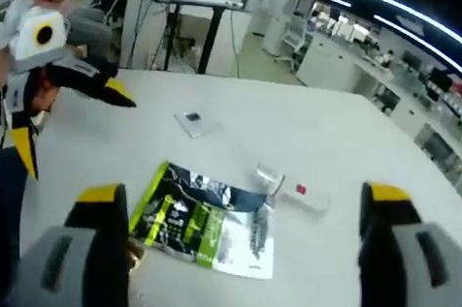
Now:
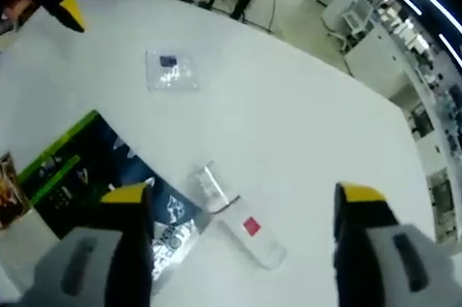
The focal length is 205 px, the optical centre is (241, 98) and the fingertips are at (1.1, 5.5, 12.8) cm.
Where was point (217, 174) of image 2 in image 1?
[265, 168]
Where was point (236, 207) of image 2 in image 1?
[287, 182]
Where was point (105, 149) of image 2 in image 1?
[186, 183]
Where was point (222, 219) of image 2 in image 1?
[282, 192]
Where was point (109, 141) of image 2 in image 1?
[186, 177]
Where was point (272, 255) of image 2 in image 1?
[322, 202]
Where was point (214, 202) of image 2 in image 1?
[271, 187]
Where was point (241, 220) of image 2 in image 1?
[293, 189]
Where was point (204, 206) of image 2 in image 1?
[267, 192]
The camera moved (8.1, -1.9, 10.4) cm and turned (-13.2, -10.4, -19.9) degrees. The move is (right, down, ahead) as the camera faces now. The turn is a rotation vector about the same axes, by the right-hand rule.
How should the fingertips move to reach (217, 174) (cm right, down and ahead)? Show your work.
In image 1: (265, 168)
Lens distortion: small
With the camera's turn undone = (265, 168) rotated by (13.2, 10.4, 19.9) degrees = (284, 130)
Parallax in x = 284 − 217 = 67 px
Pixels from centre = 284 − 241 = 43 px
Depth = (focal length × move right − pixels from centre × move ahead) ÷ parallax = (205 × 8.1 − 43 × 10.4) ÷ 67 = (1660.5 − 447.2) ÷ 67 = 1213.3 ÷ 67 = 18.1 cm
Right of the camera ≈ -2.2 cm
Down from the camera ≈ 7.1 cm
Offset = (right, down, depth) − fingertips = (-2.2, 7.1, 18.1) − (1.1, 5.5, 12.8) = (-3.3, 1.6, 5.3) cm
Would closing now pinch that exact spot? no
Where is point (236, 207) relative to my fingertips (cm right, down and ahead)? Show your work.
In image 1: (287, 182)
Lens distortion: large, but it mostly cancels out here
With the camera's turn undone = (287, 182) rotated by (13.2, 10.4, 19.9) degrees = (299, 150)
Parallax in x = 299 − 236 = 63 px
Pixels from centre = 299 − 241 = 58 px
Depth = (focal length × move right − pixels from centre × move ahead) ÷ parallax = (205 × 8.1 − 58 × 10.4) ÷ 63 = (1660.5 − 603.2) ÷ 63 = 1057.3 ÷ 63 = 16.8 cm
Right of the camera ≈ -0.5 cm
Down from the camera ≈ 10.0 cm
Offset = (right, down, depth) − fingertips = (-0.5, 10.0, 16.8) − (1.1, 5.5, 12.8) = (-1.6, 4.5, 4.0) cm
Would closing now pinch that exact spot? no
